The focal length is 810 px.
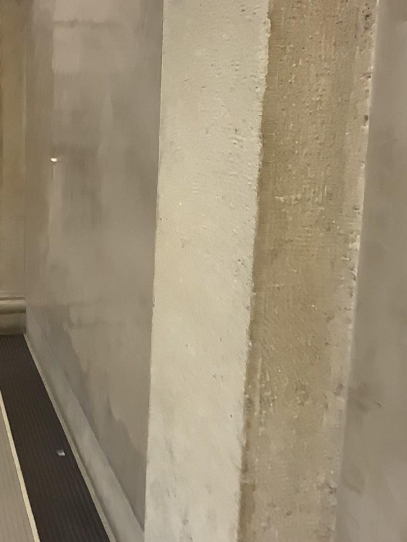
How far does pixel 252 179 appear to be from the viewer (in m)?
1.21

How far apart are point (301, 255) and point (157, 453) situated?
0.66 meters

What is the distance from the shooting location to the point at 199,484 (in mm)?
1476

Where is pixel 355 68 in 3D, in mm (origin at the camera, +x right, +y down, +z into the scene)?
(227, -303, 1218)

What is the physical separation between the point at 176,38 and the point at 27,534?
2014 millimetres

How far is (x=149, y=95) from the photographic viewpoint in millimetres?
2349

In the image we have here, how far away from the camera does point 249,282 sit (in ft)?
4.08

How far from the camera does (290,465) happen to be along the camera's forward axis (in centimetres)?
132

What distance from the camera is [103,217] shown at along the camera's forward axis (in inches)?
117

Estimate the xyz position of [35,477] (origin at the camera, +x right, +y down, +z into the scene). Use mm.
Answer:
(-685, 837, 3318)

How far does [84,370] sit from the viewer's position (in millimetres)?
3418

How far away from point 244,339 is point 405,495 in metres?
0.32

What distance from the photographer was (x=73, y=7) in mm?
3572

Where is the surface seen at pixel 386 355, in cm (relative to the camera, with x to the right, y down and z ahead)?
(27, 12, 121)

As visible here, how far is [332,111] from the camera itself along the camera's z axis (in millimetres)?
1222
